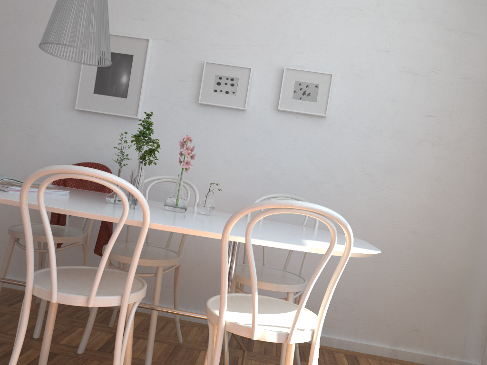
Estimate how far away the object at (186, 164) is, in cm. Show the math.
Edge pixels: (187, 134), (174, 211)
Real span ~ 34.9 cm
Span in pixels = sqrt((187 - 174)**2 + (211 - 134)**2) = 78 px
Focal length ~ 420 px
Depth = focal length * real span / span in pixels = 420 * 34.9 / 78 = 187.9 cm
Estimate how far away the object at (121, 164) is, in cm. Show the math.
Edge pixels: (125, 131), (114, 203)
Real span ~ 31.1 cm
Span in pixels = sqrt((125 - 114)**2 + (203 - 131)**2) = 73 px
Depth = focal length * real span / span in pixels = 420 * 31.1 / 73 = 178.9 cm
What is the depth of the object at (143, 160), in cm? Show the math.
Edge pixels: (156, 138), (130, 208)
Real span ~ 29.9 cm
Span in pixels = sqrt((156 - 130)**2 + (208 - 138)**2) = 75 px
Depth = focal length * real span / span in pixels = 420 * 29.9 / 75 = 167.4 cm
